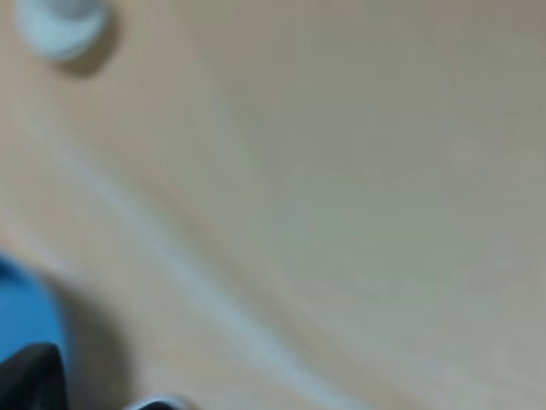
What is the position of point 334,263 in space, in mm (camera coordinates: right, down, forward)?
(35, 34, 384)

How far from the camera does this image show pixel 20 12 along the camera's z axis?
373mm

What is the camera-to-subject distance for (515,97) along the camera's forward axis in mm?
404

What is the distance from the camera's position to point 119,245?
1.228 ft

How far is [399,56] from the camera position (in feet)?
1.311

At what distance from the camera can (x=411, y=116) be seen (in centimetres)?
39.7

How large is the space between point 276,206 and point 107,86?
0.116 metres

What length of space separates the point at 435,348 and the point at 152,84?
22.1 centimetres

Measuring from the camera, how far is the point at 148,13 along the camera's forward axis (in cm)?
38.8

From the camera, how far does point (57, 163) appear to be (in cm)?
37.6

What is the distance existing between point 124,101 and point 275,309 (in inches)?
5.67

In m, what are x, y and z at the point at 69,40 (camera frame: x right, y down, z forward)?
(-0.109, -0.089, 0.371)

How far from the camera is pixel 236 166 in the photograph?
38.4 cm

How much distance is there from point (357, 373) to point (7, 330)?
192 mm

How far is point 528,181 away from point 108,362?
0.866 ft

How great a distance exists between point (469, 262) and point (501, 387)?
74 mm

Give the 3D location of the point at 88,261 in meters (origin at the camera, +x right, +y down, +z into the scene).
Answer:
(-0.101, 0.031, 0.372)

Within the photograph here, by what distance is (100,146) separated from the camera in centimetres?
37.8
